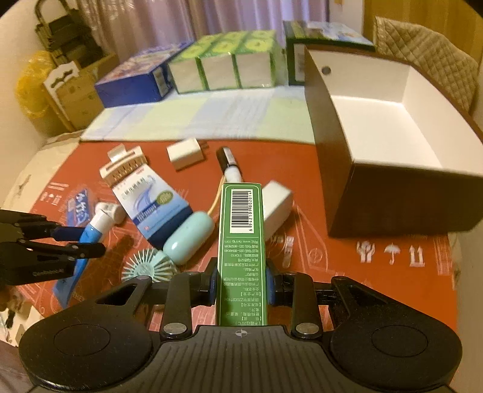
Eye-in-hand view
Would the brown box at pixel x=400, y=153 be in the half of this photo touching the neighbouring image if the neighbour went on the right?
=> yes
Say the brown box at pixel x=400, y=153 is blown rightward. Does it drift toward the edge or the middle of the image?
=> the edge
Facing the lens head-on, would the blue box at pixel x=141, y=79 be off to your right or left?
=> right
